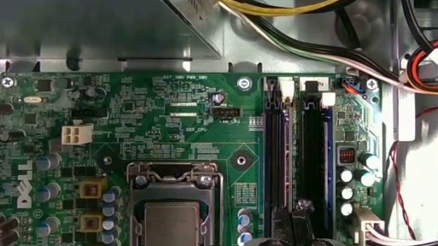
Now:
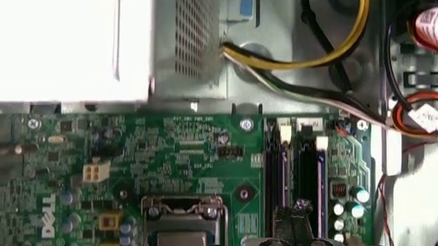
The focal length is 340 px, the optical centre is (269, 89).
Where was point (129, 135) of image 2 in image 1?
[114, 95]
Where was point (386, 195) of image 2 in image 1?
[398, 163]
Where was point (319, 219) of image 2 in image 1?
[326, 185]
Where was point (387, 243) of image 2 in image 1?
[399, 217]
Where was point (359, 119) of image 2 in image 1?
[368, 76]
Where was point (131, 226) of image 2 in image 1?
[115, 195]
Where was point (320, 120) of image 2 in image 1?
[326, 79]
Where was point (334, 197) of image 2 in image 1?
[341, 164]
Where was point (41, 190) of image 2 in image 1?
[16, 156]
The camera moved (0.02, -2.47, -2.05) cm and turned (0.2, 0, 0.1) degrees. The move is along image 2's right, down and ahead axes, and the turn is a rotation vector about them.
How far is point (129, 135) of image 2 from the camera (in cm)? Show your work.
Same point in image 1: (114, 95)
Lens distortion: small
Corrected for the turn = (114, 95) rotated by (-0.2, 0, -0.1) degrees = (114, 96)
Shift in y = 96 - 135 = -39 px
Pixels from centre = 96 - 89 = 7 px
Depth = (focal length * move down - pixels from centre * move ahead) / shift = (340 * (-2.47) - 7 * (-2.05)) / (-39) = (-839.8 - (-14.35)) / (-39) = -825.45 / (-39) = 21.2 cm
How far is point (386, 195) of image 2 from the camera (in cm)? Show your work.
Same point in image 1: (398, 163)
Lens distortion: small
Corrected for the turn = (398, 163) rotated by (-0.2, 0, -0.1) degrees = (398, 164)
Shift in y = 164 - 195 = -31 px
Pixels from centre = 164 - 89 = 75 px
Depth = (focal length * move down - pixels from centre * move ahead) / shift = (340 * (-2.47) - 75 * (-2.05)) / (-31) = (-839.8 - (-153.75)) / (-31) = -686.05 / (-31) = 22.1 cm
